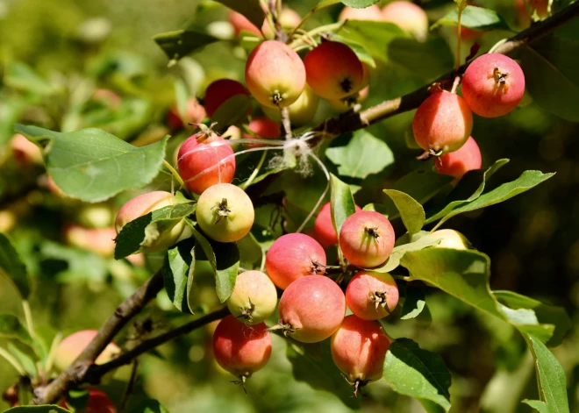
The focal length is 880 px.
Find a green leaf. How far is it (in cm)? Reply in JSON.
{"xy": [96, 161], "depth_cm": 34.0}
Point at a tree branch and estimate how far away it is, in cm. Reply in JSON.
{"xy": [99, 342], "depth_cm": 42.6}
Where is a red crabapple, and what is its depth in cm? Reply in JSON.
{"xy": [360, 350], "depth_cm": 36.5}
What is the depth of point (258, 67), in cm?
39.4
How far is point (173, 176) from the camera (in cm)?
38.5
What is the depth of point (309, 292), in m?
0.358
